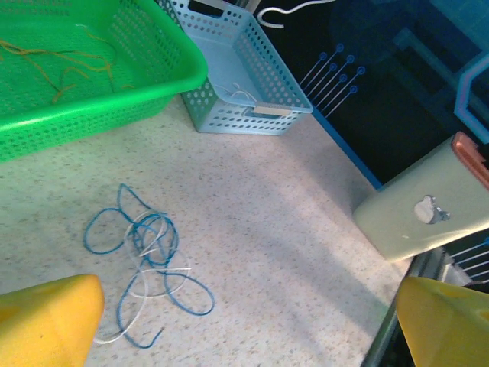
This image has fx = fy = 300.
[request] Relative to my gripper, is the green basket near (x=157, y=64) on the left or the right?
[reply] Hmm, left.
[request] Compute the depth of the green basket near (x=157, y=64) in camera coordinates.
[reply] It's 438 millimetres away.
[request] Point the gripper at the green basket near (x=157, y=64): going by the camera picture, up or down?
[reply] Should be up.
